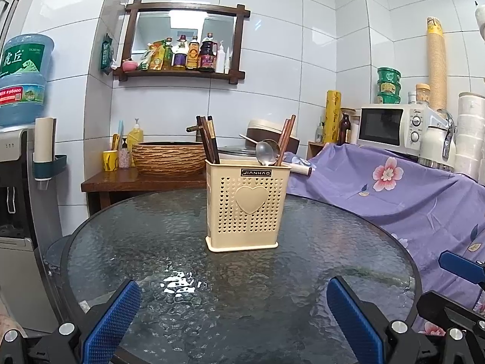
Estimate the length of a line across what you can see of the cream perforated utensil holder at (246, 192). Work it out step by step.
True size ≈ 13.7 cm
Edges: (207, 205), (283, 205)
Size in pixels = 283 - 207 = 76 px
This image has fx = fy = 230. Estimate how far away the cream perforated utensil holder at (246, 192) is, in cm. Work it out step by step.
Depth = focal length × true size / size in pixels = 230 × 13.7 / 76 = 41.5 cm
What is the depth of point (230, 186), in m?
0.38
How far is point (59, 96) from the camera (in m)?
0.73
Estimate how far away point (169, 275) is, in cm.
33.9
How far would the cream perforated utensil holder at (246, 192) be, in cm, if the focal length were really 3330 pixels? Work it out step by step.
Depth = focal length × true size / size in pixels = 3330 × 13.7 / 76 = 600.3 cm
